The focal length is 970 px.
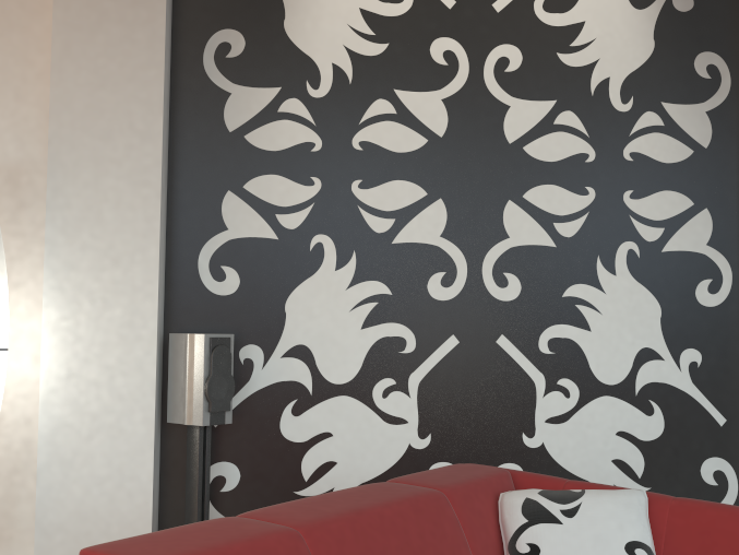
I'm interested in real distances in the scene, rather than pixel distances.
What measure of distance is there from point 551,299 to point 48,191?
1.95 m

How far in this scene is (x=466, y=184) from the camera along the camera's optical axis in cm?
385

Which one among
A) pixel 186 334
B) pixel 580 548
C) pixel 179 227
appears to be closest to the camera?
pixel 580 548

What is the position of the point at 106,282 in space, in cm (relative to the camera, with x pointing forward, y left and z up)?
(349, 94, -2)

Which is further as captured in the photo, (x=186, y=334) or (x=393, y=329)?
(x=393, y=329)

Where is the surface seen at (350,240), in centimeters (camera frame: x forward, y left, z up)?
(379, 7, 14)

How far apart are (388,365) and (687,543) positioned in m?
1.53

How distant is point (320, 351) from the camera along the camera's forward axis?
148 inches

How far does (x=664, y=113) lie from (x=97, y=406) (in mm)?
2503

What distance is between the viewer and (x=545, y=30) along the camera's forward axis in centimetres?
392

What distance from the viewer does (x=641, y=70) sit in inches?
155

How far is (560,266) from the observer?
3871 millimetres

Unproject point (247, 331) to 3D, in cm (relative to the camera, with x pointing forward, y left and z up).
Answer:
(373, 47, -21)

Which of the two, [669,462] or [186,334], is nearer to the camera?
[186,334]

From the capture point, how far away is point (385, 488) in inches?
96.2

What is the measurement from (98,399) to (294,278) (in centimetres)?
85

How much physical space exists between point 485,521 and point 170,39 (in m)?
2.24

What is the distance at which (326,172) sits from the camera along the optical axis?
3794 millimetres

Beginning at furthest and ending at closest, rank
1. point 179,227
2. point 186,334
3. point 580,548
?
point 179,227
point 186,334
point 580,548

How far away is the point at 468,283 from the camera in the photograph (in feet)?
12.6

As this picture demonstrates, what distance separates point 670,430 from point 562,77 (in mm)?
1498

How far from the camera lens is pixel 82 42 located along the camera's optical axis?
3.53 meters
